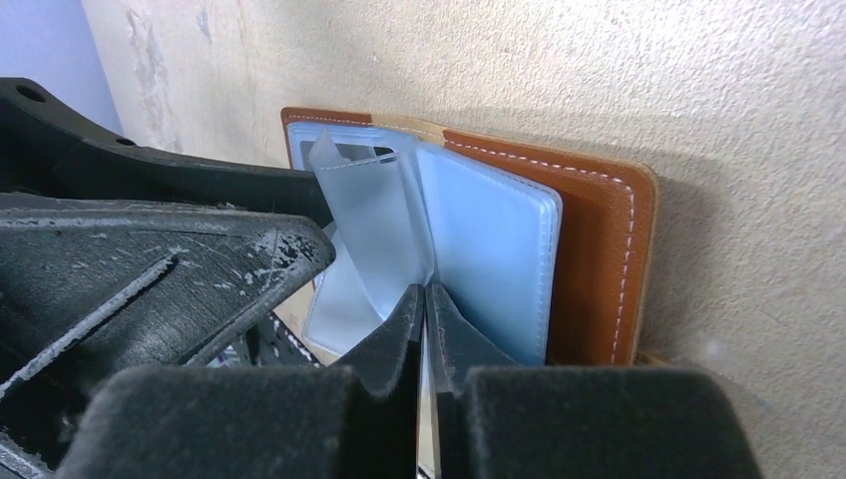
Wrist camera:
Relative to the gripper, is the brown card holder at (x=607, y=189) on the left? Format: JSON
Answer:
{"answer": false}
How much distance separates the camera from the brown card holder (inches)? Format: JSON
Answer:
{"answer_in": 3.4}
